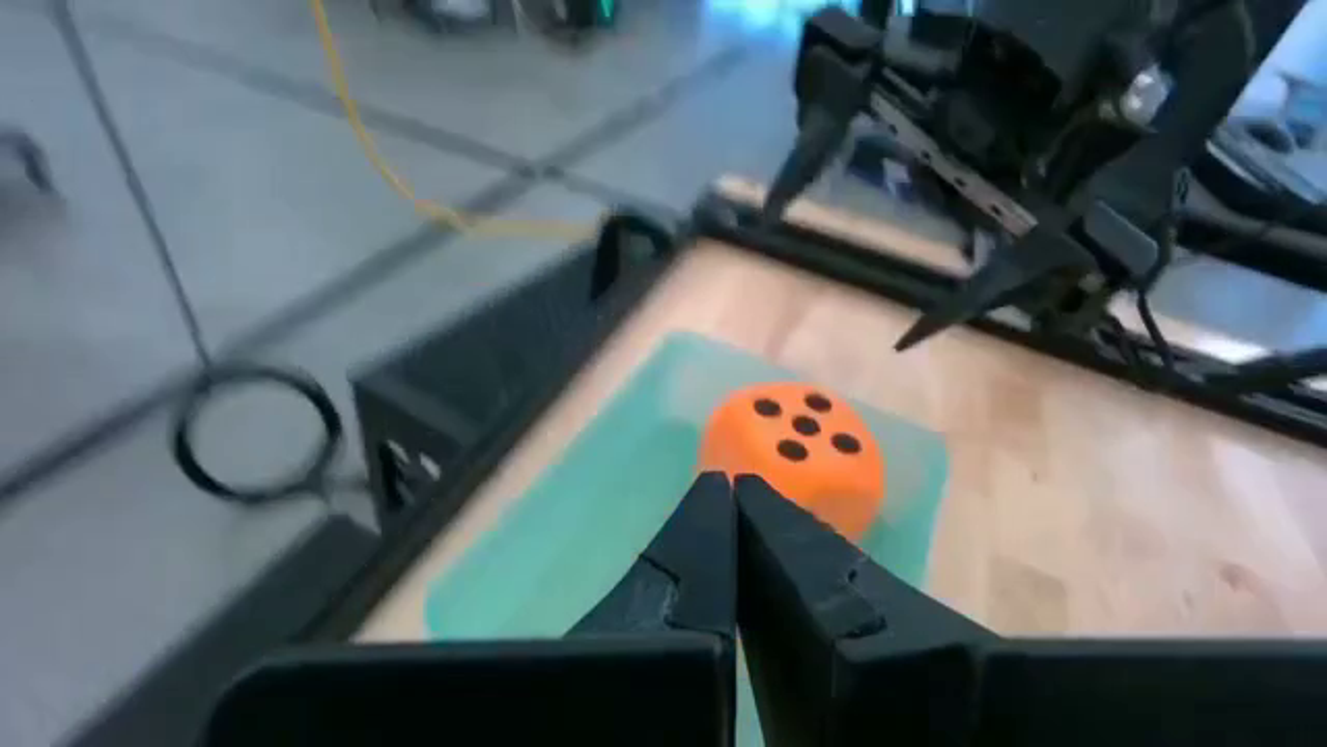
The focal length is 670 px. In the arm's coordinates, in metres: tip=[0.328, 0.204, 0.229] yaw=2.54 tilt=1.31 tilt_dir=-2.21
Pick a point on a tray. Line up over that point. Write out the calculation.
Tray: pixel (560, 517)
Going straight down, the gripper lands: below the picture
Error right in the picture ≈ -0.043 m
Error up in the picture ≈ 0.174 m
Picture right, in the arm's axes = (cos(yaw), sin(yaw)) = (cos(2.54), sin(2.54)) = (-0.824, 0.566)
Picture up, in the arm's axes = (-sin(yaw), cos(yaw)) = (-0.566, -0.824)
Move = error right × picture right + error up × picture up = -0.043 × (-0.824, 0.566) + 0.174 × (-0.566, -0.824) = (-0.063, -0.168) m
Goal = tip + move = (0.328, 0.204) + (-0.063, -0.168) = (0.265, 0.036) m
Distance to move = √((-0.063)² + (-0.168)²) = 0.179 m
Lined up already (within 0.02 m)? 0.179 ≥ 0.02, so no
